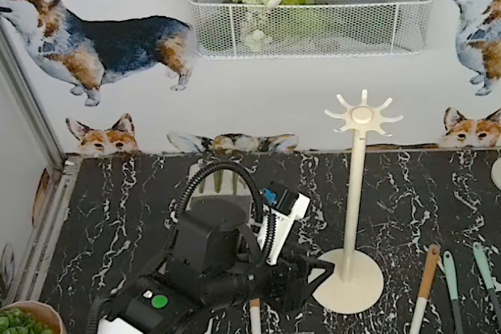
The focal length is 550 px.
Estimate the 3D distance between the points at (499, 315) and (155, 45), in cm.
80.9
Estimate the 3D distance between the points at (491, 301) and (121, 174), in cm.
80.6
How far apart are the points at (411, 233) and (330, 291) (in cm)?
21.4
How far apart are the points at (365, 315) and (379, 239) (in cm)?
16.9
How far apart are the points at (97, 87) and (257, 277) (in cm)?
69.8
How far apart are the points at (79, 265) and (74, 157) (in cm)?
32.3
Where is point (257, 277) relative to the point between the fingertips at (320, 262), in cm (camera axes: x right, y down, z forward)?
-7.7, 0.6, -10.3
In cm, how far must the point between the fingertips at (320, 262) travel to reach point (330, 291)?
28.8
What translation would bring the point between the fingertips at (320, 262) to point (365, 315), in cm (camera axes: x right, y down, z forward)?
9.1, 12.1, 24.9
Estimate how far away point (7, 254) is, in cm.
106.7
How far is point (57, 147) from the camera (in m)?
1.233
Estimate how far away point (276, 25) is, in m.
0.882
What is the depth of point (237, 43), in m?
0.912
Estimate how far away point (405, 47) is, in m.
0.930
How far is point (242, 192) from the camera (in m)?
1.158
